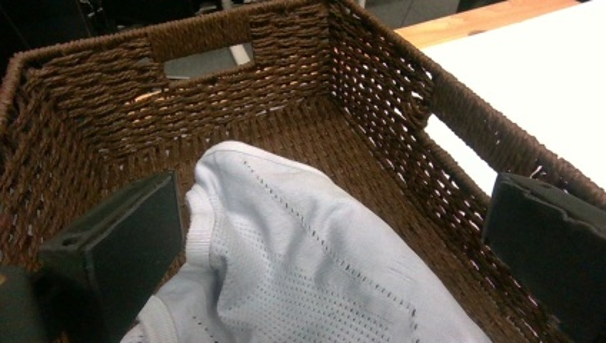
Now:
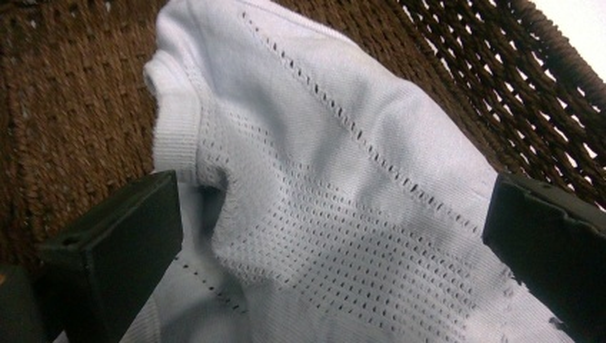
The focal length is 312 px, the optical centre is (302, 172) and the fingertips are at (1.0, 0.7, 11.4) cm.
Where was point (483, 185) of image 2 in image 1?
[397, 263]
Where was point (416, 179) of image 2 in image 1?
[349, 261]
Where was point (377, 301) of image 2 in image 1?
out of view
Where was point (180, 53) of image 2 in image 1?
[207, 186]
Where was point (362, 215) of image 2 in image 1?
[317, 287]
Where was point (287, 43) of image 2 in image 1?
[270, 178]
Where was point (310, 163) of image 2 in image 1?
[285, 253]
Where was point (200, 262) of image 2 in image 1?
[211, 323]
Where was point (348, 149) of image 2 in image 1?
[306, 243]
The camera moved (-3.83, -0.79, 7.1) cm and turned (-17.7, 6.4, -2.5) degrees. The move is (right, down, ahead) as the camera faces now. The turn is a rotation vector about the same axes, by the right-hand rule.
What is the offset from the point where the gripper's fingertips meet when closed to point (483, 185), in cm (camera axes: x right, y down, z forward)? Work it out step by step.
In image 1: (397, 263)
Lens distortion: small
With the camera's turn undone = (397, 263) rotated by (17.7, -6.4, 2.5) degrees = (355, 166)
Parallax in x = 355 - 483 = -128 px
Pixels from centre = 355 - 302 = 53 px
Depth = (focal length × move right - pixels from centre × move ahead) / parallax = (312 × (-3.83) - 53 × 7.1) / (-128) = (-1194.96 - 376.3) / (-128) = -1571.26 / (-128) = 12.3 cm
Right of the camera = (x - centre x) × depth / focal length = (483 - 302) × 12.3 / 312 = 7.1 cm
Down from the camera = (y - centre y) × depth / focal length = (185 - 172) × 12.3 / 312 = 0.5 cm
From the fingertips = (right, down, depth) - fingertips = (7.1, 0.5, 12.3) - (1.0, 0.7, 11.4) = (6.1, -0.2, 0.9) cm
Is that point where the fingertips would close? no
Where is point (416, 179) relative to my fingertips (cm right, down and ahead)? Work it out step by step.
In image 1: (349, 261)
Lens distortion: small
With the camera's turn undone = (349, 261) rotated by (17.7, -6.4, 2.5) degrees = (311, 163)
Parallax in x = 311 - 416 = -105 px
Pixels from centre = 311 - 302 = 9 px
Depth = (focal length × move right - pixels from centre × move ahead) / parallax = (312 × (-3.83) - 9 × 7.1) / (-105) = (-1194.96 - 63.9) / (-105) = -1258.86 / (-105) = 12.0 cm
Right of the camera = (x - centre x) × depth / focal length = (416 - 302) × 12.0 / 312 = 4.4 cm
Down from the camera = (y - centre y) × depth / focal length = (179 - 172) × 12.0 / 312 = 0.3 cm
From the fingertips = (right, down, depth) - fingertips = (4.4, 0.3, 12.0) - (1.0, 0.7, 11.4) = (3.4, -0.4, 0.6) cm
Is that point where the fingertips would close? maybe
